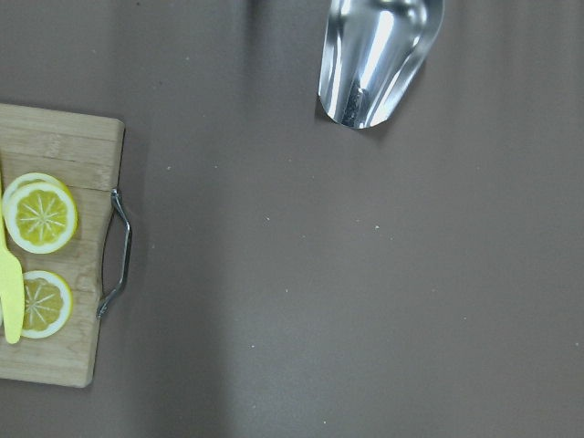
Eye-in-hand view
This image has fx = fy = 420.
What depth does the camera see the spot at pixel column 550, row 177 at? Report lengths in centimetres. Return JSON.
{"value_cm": 40.6}
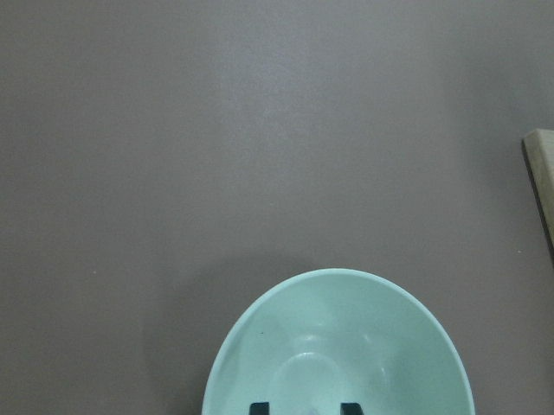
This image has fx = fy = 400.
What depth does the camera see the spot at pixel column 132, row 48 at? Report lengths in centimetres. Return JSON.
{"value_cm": 27.6}
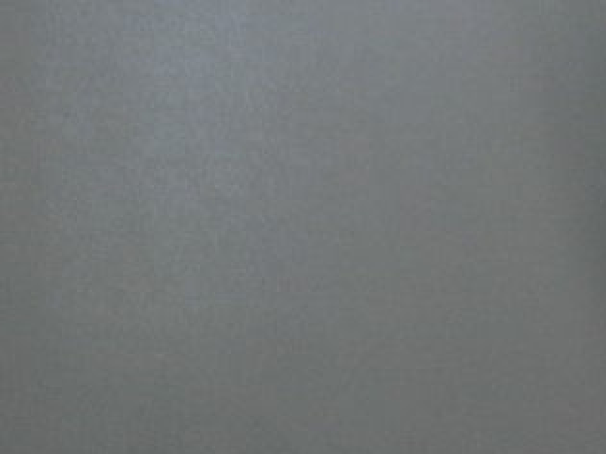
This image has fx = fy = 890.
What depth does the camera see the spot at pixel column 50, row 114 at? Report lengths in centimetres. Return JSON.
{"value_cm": 28.2}
